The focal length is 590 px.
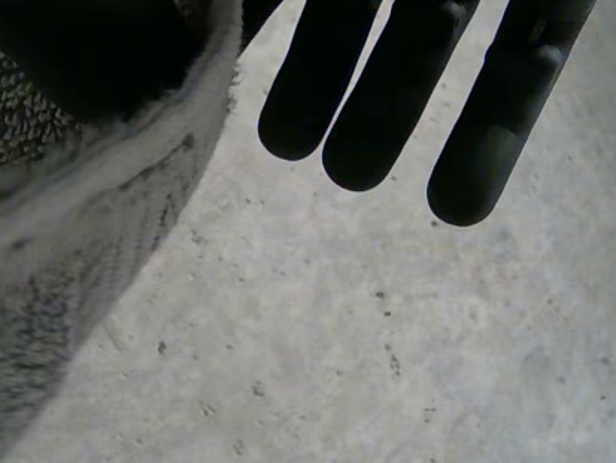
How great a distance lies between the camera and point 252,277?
619 mm

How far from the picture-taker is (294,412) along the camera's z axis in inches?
24.19

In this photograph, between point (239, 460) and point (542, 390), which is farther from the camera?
point (542, 390)

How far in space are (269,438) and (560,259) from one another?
0.512 meters

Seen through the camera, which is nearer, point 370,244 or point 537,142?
point 370,244

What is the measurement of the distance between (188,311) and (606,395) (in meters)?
0.632

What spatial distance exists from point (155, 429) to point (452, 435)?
36.0 centimetres

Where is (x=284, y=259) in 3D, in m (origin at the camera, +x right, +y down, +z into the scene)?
(-0.026, 0.030, 0.640)

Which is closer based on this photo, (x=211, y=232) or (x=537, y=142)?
(x=211, y=232)

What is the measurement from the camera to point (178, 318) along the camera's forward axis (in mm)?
571

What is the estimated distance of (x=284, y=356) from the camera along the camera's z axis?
2.034 ft

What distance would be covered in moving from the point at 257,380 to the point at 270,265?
0.391 ft

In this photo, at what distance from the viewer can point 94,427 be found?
0.516 meters

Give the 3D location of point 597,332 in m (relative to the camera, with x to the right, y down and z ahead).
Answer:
(0.421, 0.146, 0.876)

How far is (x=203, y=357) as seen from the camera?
1.892 ft

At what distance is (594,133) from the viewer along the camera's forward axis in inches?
37.69

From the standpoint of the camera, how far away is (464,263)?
2.529ft

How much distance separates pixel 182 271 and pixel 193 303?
0.034 metres

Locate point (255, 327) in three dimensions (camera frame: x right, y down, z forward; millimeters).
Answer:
(-54, 99, 610)

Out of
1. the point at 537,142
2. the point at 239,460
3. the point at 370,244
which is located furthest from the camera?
the point at 537,142

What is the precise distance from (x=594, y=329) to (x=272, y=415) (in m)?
0.529

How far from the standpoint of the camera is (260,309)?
0.617 metres

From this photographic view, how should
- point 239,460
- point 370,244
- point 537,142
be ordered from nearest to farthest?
point 239,460
point 370,244
point 537,142
